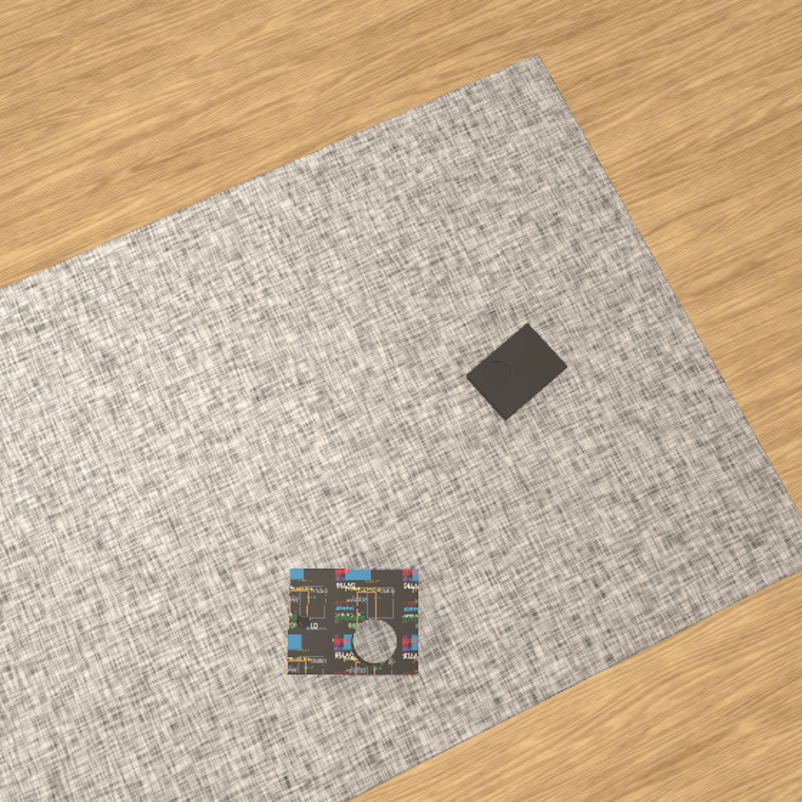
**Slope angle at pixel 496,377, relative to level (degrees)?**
0

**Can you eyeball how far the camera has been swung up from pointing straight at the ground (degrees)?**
12

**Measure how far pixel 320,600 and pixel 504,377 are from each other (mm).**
329

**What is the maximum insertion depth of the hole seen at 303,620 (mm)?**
21

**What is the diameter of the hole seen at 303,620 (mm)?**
15

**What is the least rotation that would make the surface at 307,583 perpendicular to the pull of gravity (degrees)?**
0

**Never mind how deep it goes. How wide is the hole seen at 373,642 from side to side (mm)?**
49

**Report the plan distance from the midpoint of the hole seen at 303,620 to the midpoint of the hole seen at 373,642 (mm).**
78

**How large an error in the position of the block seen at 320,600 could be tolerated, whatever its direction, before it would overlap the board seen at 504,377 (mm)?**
199

